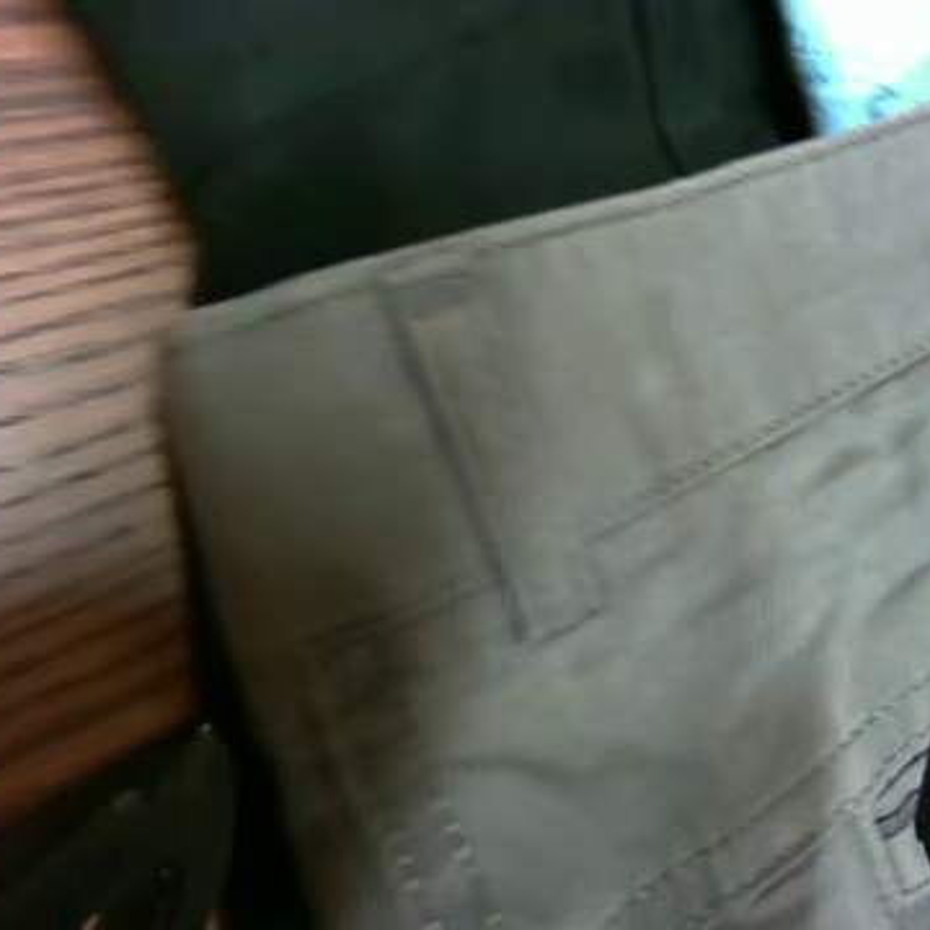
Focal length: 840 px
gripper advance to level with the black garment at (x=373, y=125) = 4 cm
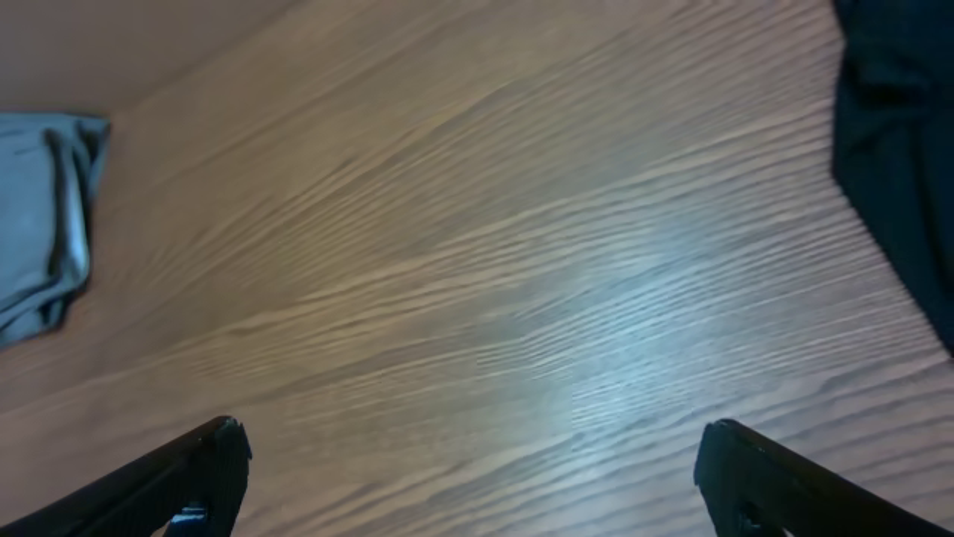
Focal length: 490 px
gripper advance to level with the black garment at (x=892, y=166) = 21 cm
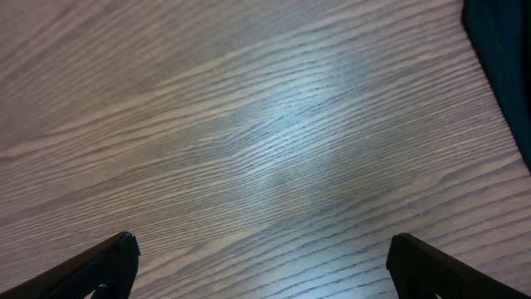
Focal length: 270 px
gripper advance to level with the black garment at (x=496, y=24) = 16 cm
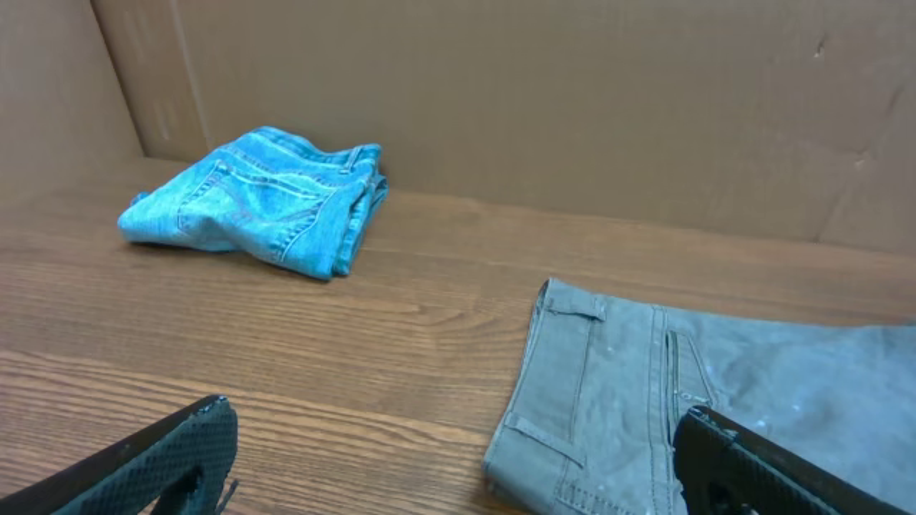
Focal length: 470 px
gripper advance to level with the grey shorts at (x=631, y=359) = 21 cm
